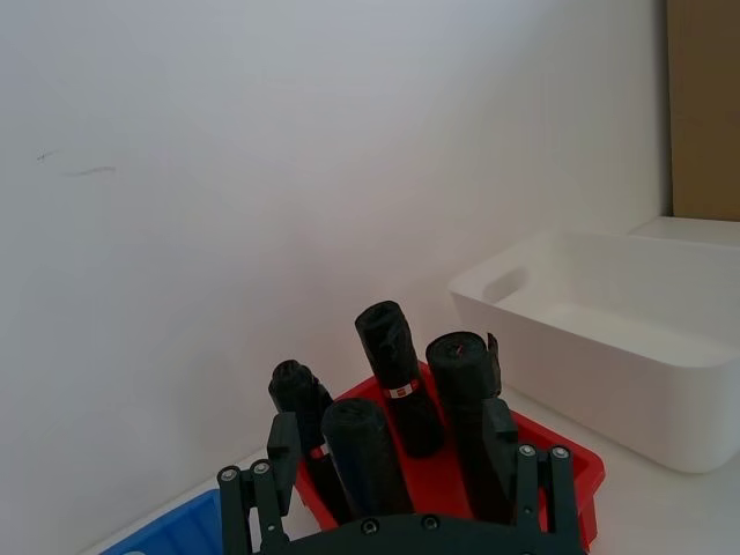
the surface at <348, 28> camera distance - 20.1 inches
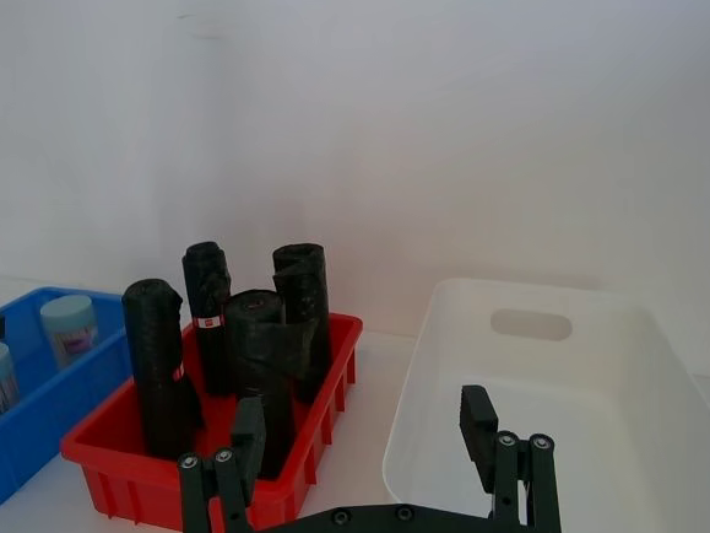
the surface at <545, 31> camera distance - 17.7 inches
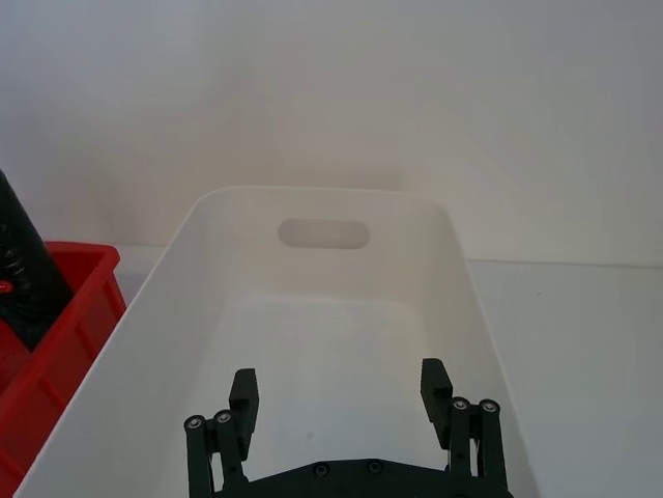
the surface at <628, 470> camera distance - 10.8 inches
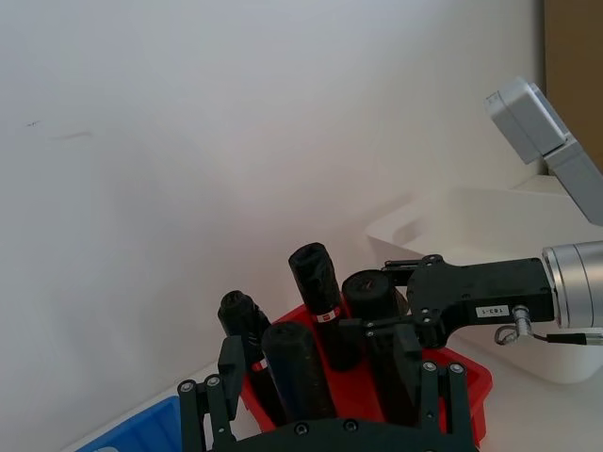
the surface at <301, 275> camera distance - 15.5 inches
